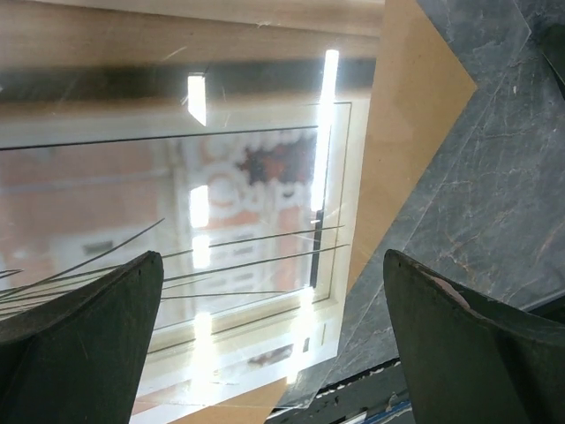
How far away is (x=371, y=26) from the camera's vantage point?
0.628 feet

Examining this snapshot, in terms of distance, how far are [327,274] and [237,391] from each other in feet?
0.309

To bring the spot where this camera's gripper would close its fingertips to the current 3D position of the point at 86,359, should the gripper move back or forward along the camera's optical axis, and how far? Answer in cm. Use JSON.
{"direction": "back", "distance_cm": 6.1}

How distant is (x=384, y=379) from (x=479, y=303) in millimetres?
276

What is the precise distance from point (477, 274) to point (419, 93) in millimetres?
200

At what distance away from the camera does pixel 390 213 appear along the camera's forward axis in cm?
25.1

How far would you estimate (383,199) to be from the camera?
0.796 feet

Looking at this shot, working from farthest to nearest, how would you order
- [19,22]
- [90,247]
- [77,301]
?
[90,247] → [19,22] → [77,301]

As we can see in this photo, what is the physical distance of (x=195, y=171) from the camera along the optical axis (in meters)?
0.174

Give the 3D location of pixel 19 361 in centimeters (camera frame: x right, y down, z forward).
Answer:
(-4.6, 2.6, 6.5)

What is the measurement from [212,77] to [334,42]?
0.064m

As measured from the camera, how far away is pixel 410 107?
22.6 centimetres

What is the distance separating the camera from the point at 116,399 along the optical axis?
0.339 ft

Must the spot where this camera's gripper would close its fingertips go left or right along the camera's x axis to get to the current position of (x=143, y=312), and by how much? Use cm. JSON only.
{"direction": "left", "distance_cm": 4.2}

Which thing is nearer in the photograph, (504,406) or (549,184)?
(504,406)

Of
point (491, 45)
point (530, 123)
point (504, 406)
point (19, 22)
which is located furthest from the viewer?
point (530, 123)

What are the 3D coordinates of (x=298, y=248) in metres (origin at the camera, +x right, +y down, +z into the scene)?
(0.009, 0.021, 0.222)

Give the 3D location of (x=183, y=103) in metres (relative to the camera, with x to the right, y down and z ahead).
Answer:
(-0.042, -0.046, 0.160)

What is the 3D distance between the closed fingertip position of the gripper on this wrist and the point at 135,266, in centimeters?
5.1

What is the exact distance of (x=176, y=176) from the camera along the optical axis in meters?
0.170

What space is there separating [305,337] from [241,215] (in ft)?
0.353

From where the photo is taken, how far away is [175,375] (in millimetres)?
211

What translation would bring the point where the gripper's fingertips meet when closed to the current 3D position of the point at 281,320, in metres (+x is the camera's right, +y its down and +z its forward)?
(0.004, 0.048, 0.087)

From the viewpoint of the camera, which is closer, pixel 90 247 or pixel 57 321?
pixel 57 321

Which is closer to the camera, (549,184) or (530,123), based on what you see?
(530,123)

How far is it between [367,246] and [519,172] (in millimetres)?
166

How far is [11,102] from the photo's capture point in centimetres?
13.1
